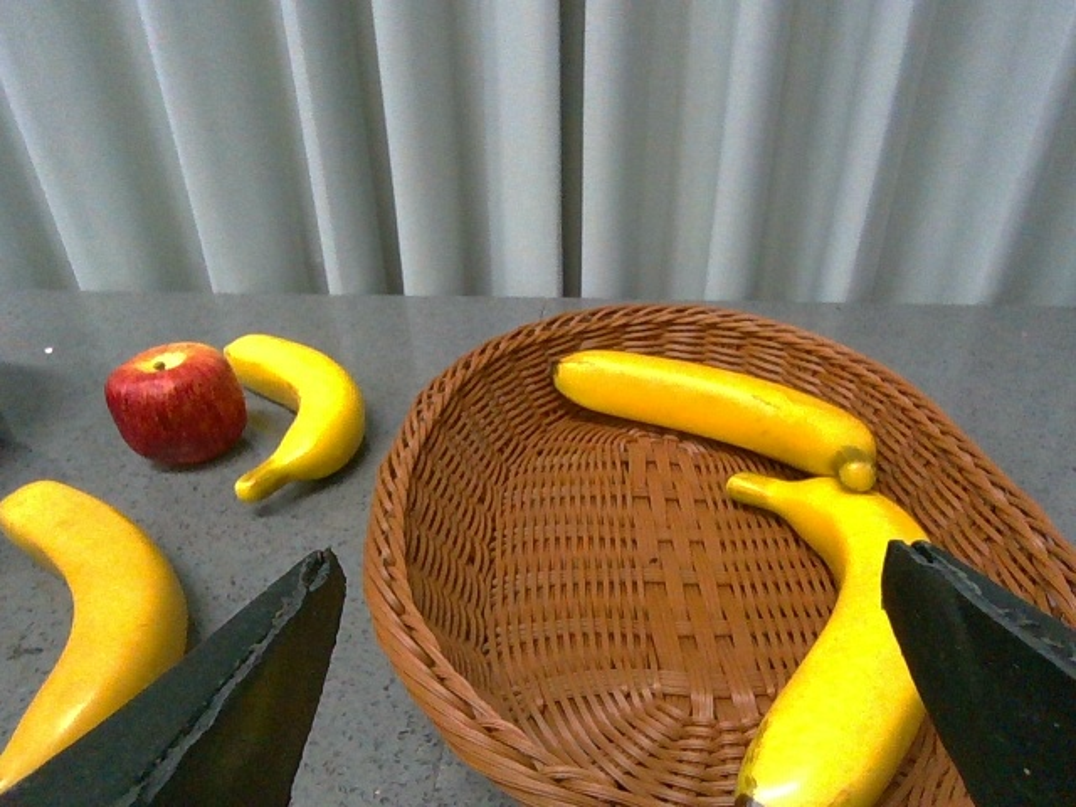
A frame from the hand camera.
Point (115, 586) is 3.4 cm above the table.
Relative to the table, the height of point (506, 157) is 12.3 cm.
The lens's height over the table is 22.3 cm.
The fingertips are 15.3 cm off the table.
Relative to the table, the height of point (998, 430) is 0.0 cm.
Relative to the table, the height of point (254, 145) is 13.4 cm.
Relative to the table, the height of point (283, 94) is 17.4 cm.
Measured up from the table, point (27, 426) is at 0.0 cm.
